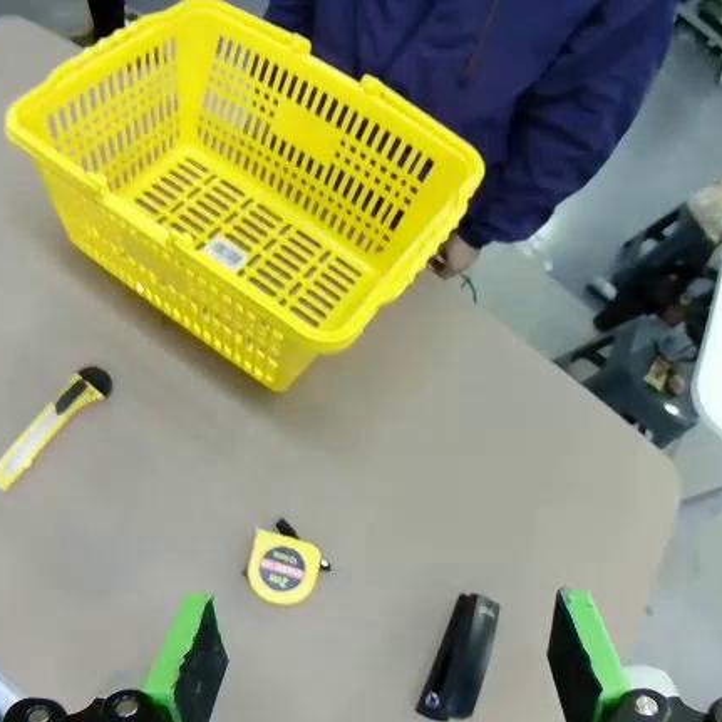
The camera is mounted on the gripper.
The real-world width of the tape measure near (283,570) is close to 0.06 m.
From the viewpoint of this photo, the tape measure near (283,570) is 0.50 m away.
